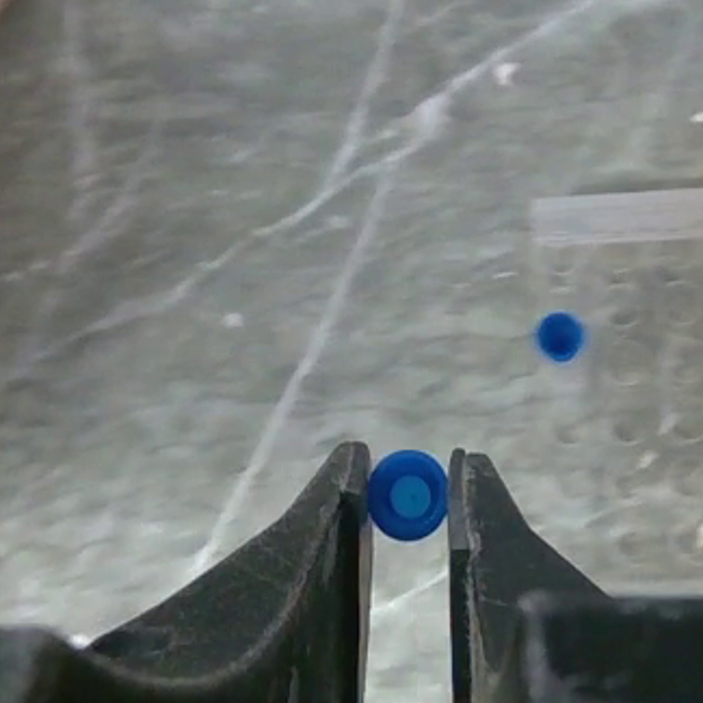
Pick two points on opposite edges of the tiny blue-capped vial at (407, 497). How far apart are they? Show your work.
Physical size: about 1.5 cm
Endpoints: (407, 451), (407, 541)
Apparent size = 541 - 451 = 90 px
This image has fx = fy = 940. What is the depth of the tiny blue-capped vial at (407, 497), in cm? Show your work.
Depth = focal length * physical size / apparent size = 940 * 1.5 / 90 = 15.7 cm
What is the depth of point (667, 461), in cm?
32.4
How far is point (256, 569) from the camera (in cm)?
9.6
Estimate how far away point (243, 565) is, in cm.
9.8
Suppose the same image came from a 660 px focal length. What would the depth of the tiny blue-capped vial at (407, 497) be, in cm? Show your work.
Depth = focal length * physical size / apparent size = 660 * 1.5 / 90 = 11.0 cm
